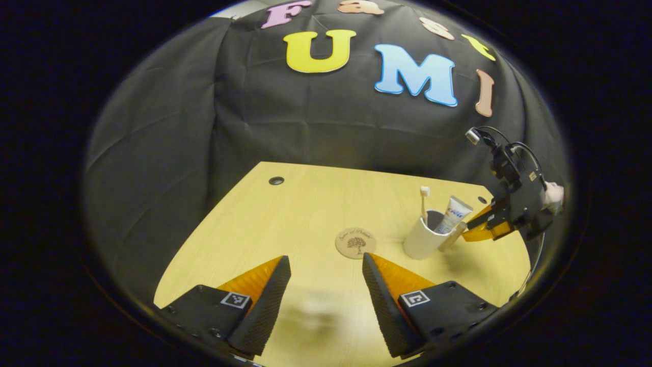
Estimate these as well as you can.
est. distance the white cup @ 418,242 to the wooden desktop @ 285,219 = 34.5 cm
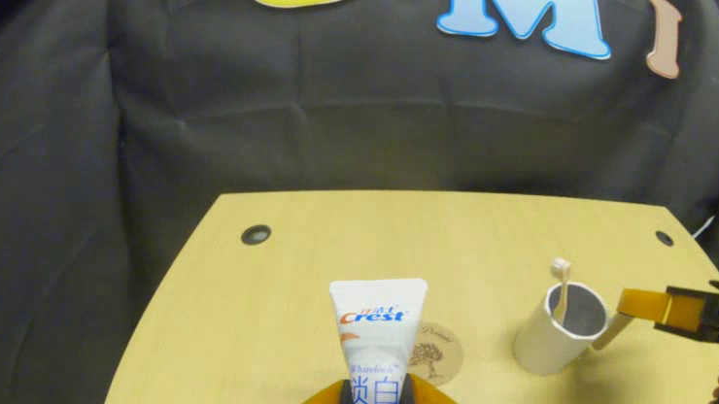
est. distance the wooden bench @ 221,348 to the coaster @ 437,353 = 29.1 cm
